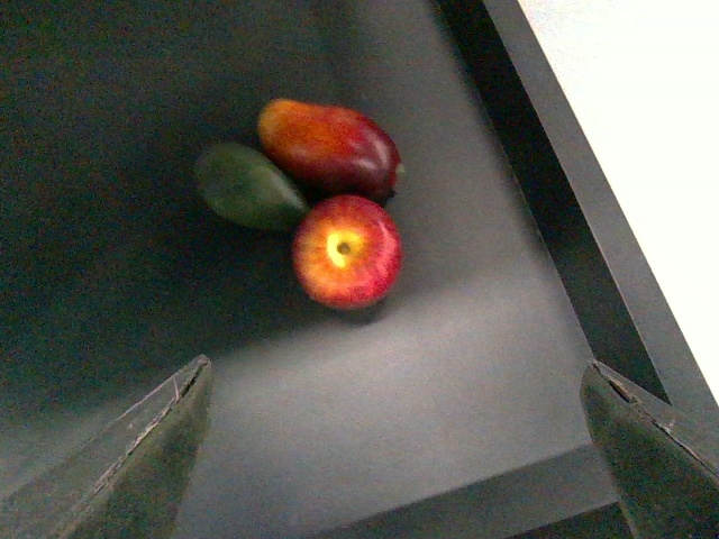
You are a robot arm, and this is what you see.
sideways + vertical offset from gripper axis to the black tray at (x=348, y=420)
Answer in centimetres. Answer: left: 1.7cm / down: 18.8cm
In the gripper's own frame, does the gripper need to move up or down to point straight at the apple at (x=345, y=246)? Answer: down
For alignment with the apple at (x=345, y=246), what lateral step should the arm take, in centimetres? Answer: left: 1.8cm
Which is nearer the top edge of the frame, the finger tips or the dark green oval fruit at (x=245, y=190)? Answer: the dark green oval fruit at (x=245, y=190)
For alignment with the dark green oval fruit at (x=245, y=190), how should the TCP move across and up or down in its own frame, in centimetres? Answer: left: 9.1cm / down: 3.8cm
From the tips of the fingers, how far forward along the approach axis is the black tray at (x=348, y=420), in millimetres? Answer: roughly 156mm
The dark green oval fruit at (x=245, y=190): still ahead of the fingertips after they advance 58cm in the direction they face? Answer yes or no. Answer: no
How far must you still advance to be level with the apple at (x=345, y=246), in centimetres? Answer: roughly 18.6cm
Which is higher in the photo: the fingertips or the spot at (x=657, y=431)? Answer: the fingertips
